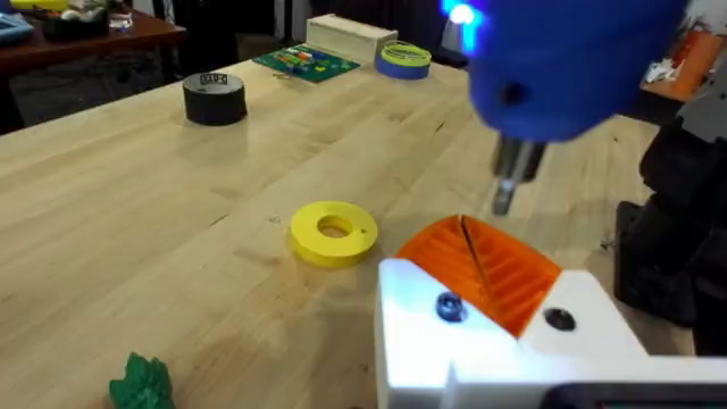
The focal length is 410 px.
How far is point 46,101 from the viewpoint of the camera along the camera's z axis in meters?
2.480

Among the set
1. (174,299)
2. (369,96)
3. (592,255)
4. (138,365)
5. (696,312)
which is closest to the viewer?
(138,365)

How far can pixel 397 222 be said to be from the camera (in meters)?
0.468

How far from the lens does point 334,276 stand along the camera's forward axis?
389 millimetres

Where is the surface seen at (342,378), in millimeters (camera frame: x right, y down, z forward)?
(-13, 126, 307)

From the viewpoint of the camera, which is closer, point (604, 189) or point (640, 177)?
point (604, 189)

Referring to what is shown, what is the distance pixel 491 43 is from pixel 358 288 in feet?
1.047

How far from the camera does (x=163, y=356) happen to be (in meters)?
0.303

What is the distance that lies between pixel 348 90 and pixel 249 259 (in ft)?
1.565

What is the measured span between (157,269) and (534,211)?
0.432 meters

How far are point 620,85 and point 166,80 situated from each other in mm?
3052

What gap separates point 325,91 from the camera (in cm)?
75.8

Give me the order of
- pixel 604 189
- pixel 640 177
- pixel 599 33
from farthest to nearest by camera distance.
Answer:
pixel 640 177 → pixel 604 189 → pixel 599 33

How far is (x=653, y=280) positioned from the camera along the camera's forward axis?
42.6 cm

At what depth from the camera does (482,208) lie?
51.4cm

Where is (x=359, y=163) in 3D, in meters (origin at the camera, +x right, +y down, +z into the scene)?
(-0.001, -0.062, 0.564)

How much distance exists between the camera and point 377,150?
0.601 meters

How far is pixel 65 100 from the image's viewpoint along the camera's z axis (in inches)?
99.57

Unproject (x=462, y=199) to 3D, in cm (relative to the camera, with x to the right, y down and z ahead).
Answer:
(13.0, -1.2, 52.5)

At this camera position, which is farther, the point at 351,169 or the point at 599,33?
the point at 351,169

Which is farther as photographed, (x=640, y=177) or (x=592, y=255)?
(x=640, y=177)

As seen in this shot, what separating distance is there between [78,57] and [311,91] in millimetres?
770

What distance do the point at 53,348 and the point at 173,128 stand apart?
351 mm
